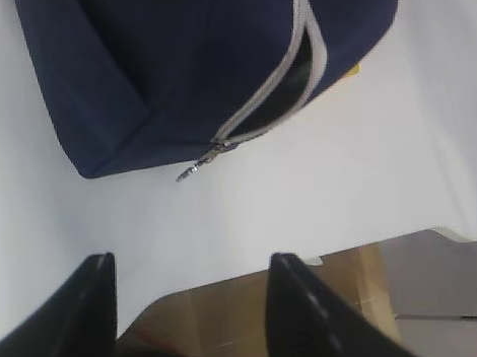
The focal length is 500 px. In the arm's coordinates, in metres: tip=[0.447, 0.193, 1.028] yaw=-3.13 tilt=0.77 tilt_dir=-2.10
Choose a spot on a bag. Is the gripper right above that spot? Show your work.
Bag: at (185, 42)
Where the gripper would land: (23, 295)
Error right in the picture ≈ 0.038 m
Error up in the picture ≈ 0.117 m
Picture right, in the arm's axes = (cos(yaw), sin(yaw)) = (cos(-3.13), sin(-3.13)) = (-1.000, -0.012)
Picture up, in the arm's axes = (-sin(yaw), cos(yaw)) = (0.012, -1.000)
Move = error right × picture right + error up × picture up = 0.038 × (-1.000, -0.012) + 0.117 × (0.012, -1.000) = (-0.037, -0.117) m
Goal = tip + move = (0.447, 0.193) + (-0.037, -0.117) = (0.410, 0.076) m
Length of the move = √((-0.037)² + (-0.117)²) = 0.123 m
Lined up (within 0.02 m)? 0.123 ≥ 0.02, so no
